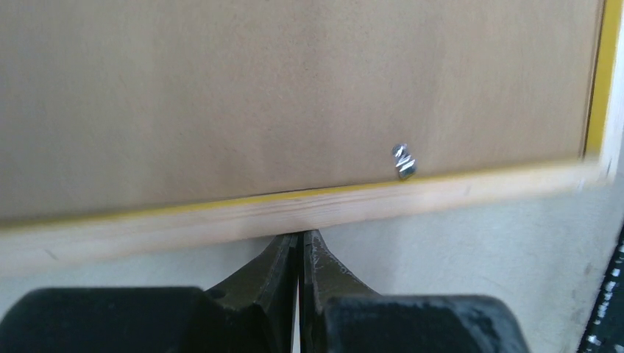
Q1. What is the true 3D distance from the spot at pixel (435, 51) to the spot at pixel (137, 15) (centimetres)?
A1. approx. 12.3 cm

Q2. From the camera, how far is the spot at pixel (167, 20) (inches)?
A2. approx. 4.4 in

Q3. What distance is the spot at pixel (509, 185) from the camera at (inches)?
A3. approx. 6.9 in

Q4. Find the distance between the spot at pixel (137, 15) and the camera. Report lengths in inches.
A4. approx. 4.3 in

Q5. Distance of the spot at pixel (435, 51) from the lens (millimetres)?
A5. approx. 145 mm

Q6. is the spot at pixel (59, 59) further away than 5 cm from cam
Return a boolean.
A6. true

